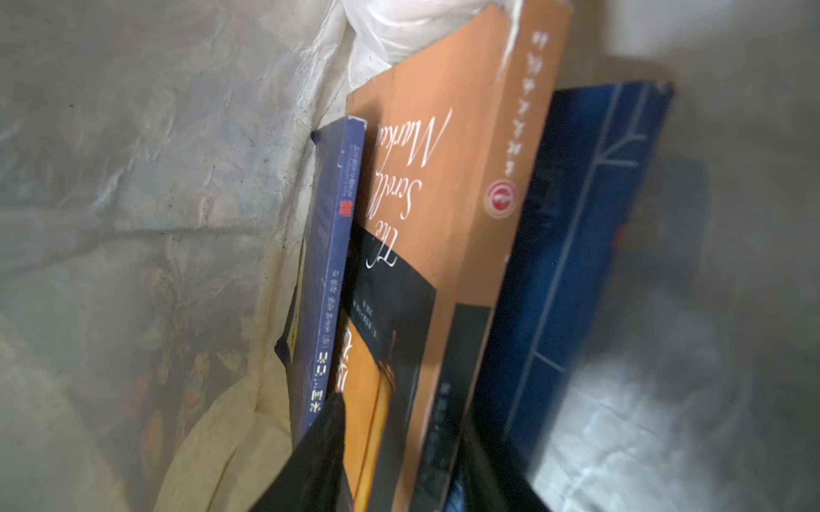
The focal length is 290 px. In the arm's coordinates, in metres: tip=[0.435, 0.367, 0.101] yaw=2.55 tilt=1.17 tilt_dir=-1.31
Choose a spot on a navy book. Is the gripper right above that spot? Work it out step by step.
Navy book: at (604, 121)
Where the gripper would land: (402, 413)
Offset right in the image ≈ 0.060 m
Offset up in the image ≈ 0.073 m
Image right, in the arm's axes = (cos(yaw), sin(yaw)) = (cos(2.55), sin(2.55)) = (-0.830, 0.558)
Image up, in the arm's axes = (-sin(yaw), cos(yaw)) = (-0.558, -0.830)
Move = offset right · image right + offset up · image up = 0.060 · (-0.830, 0.558) + 0.073 · (-0.558, -0.830) = (-0.091, -0.027) m
Target = tip + move = (0.435, 0.367) + (-0.091, -0.027) = (0.344, 0.340) m
Distance to move = √((-0.091)² + (-0.027)²) = 0.095 m
Lined up (within 0.02 m)? 0.095 ≥ 0.02, so no
